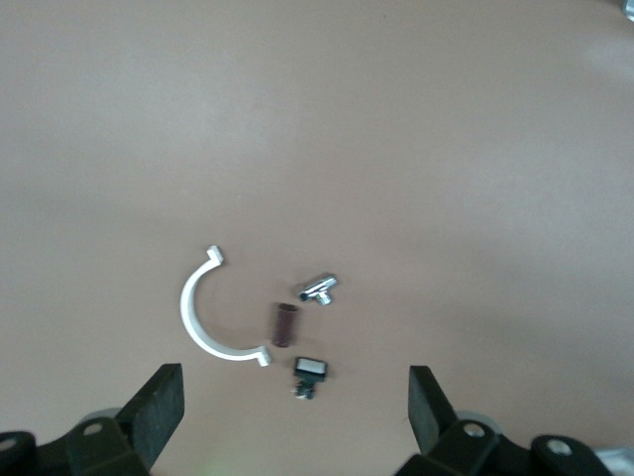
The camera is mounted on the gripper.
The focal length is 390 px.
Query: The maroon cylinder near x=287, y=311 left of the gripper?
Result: Yes.
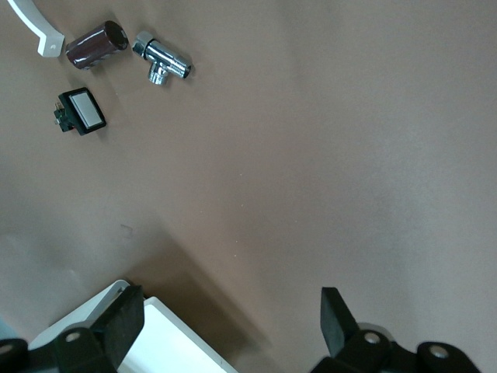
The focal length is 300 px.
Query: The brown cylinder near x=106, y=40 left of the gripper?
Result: Yes.
